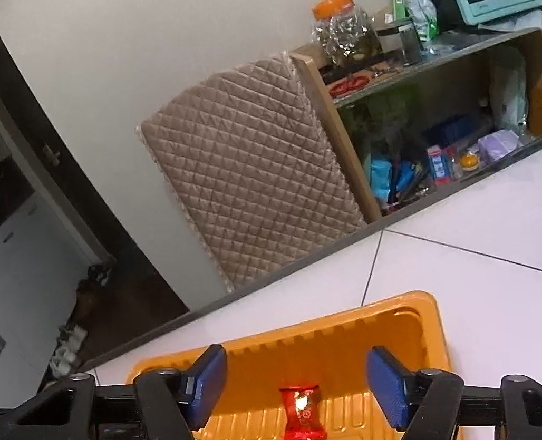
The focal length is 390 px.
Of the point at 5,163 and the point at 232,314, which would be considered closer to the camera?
the point at 232,314

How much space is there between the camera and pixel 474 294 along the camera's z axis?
0.301 meters

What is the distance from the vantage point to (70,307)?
2.501m

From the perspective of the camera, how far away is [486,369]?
9.46 inches

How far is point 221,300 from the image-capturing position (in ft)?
1.598

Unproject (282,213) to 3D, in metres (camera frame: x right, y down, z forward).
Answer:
(0.030, -0.017, 1.054)

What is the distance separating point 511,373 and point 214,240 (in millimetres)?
910

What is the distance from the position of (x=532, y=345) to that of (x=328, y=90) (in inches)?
28.41

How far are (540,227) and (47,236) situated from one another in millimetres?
2977

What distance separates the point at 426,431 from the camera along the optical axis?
62 millimetres

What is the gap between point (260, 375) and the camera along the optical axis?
0.296 meters

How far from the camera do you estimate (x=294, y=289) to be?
1.422 feet

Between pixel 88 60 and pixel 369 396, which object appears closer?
pixel 369 396

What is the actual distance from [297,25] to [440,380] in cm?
115.4

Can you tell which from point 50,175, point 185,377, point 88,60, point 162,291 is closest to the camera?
point 185,377

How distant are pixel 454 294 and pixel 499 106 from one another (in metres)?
0.934

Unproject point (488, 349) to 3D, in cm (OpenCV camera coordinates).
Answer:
(16.3, 9.5, 25.2)

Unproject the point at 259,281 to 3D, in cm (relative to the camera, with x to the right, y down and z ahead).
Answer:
(-1.4, 7.4, 47.7)

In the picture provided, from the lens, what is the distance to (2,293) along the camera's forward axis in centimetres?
195.6

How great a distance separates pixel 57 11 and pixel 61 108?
32.3 centimetres

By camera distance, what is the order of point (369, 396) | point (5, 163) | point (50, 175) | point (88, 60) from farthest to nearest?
point (50, 175)
point (5, 163)
point (88, 60)
point (369, 396)

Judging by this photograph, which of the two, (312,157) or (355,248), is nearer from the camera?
(355,248)

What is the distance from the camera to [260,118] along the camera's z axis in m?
0.961
